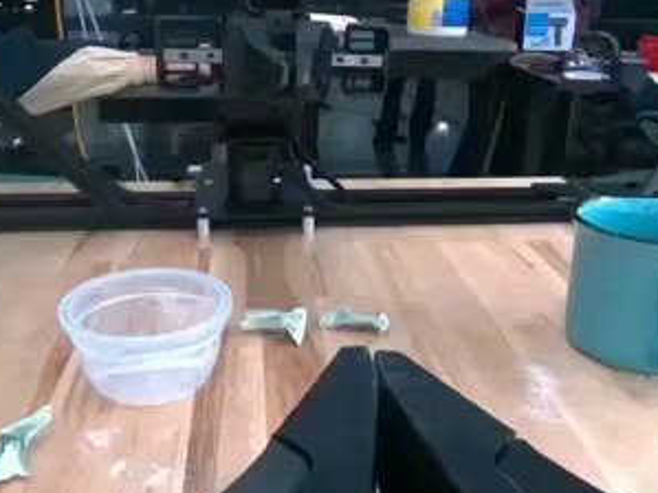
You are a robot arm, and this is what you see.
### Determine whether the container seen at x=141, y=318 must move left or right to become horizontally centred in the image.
right

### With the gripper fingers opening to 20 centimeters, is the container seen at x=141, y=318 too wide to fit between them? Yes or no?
no

